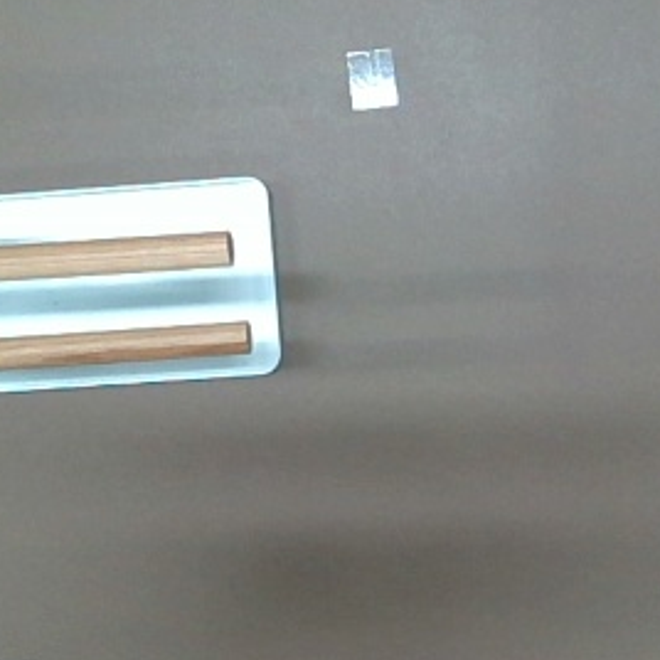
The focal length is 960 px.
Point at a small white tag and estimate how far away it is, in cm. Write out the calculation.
Position in the image: (375, 82)
Opposite edges: (368, 49), (375, 110)
Apparent size = √((375 - 368)² + (110 - 49)²) = 61 px
Real size ≈ 3.2 cm
Depth = focal length × real size / apparent size = 960 × 3.2 / 61 = 50.4 cm
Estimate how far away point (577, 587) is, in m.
0.530
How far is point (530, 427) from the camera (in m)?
0.522
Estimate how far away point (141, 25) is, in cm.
50.4
